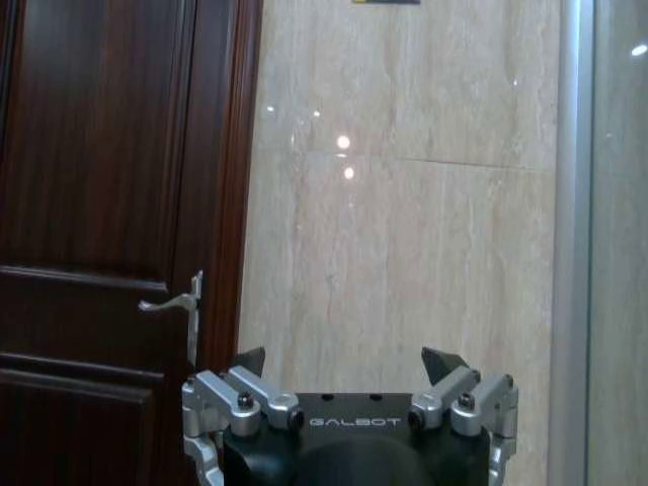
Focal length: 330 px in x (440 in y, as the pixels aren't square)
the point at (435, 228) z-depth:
527mm
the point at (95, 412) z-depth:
656mm
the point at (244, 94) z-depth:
555mm
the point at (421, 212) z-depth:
531mm
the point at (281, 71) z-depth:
572mm
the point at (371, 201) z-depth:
540mm
